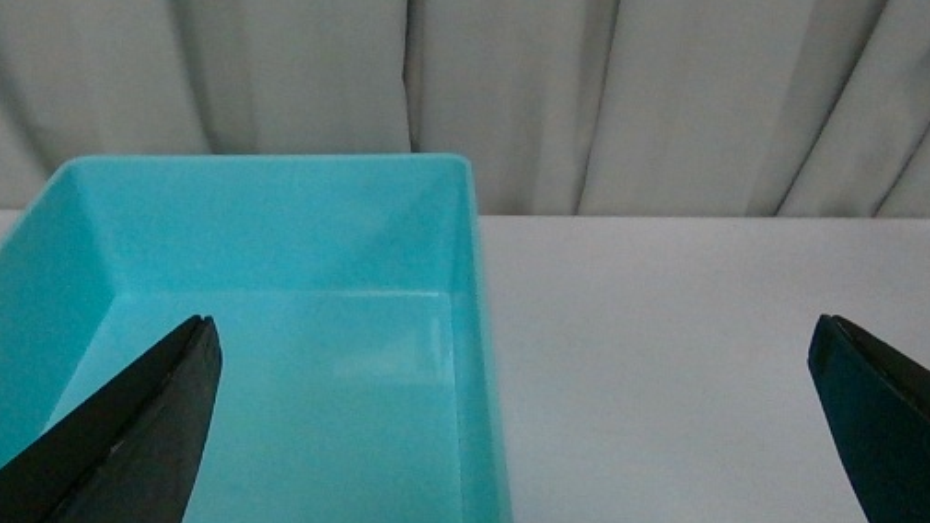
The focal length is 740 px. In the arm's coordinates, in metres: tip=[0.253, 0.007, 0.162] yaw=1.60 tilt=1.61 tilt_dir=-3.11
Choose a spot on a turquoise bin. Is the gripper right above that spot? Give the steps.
Turquoise bin: pixel (477, 325)
Where the gripper would land: below the image
Error right in the image ≈ 0.013 m
Error up in the image ≈ 0.178 m
Image right, in the arm's axes = (cos(yaw), sin(yaw)) = (cos(1.60), sin(1.60)) = (-0.029, 1.000)
Image up, in the arm's axes = (-sin(yaw), cos(yaw)) = (-1.000, -0.029)
Move = error right × image right + error up × image up = 0.013 × (-0.029, 1.000) + 0.178 × (-1.000, -0.029) = (-0.178, 0.008) m
Goal = tip + move = (0.253, 0.007) + (-0.178, 0.008) = (0.075, 0.015) m
Length of the move = √((-0.178)² + 0.008²) = 0.178 m
Lined up (within 0.02 m)? 0.178 ≥ 0.02, so no
